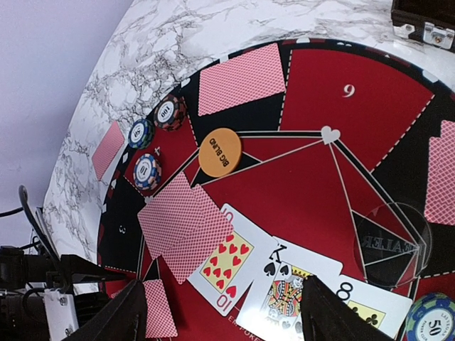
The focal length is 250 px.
Along the tool axis, the orange disc sits beyond the tool tip by 158 mm.
Along the gripper's pointing direction, the red-backed card at pixel (171, 216) lies ahead of the fingertips by 147 mm.
The lateral offset of the red-backed card at pixel (171, 216) from the gripper fingertips is 54 mm left.
